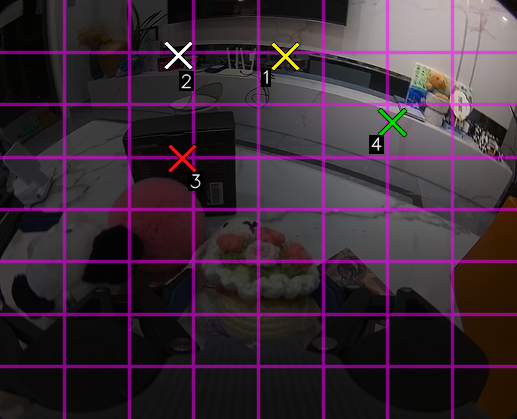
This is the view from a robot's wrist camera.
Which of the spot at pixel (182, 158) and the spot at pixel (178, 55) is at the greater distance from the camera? the spot at pixel (178, 55)
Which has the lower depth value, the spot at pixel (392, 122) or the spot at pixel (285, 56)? the spot at pixel (392, 122)
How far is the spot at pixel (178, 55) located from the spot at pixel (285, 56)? 85.9 centimetres
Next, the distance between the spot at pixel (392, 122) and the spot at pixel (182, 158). 119.2 centimetres
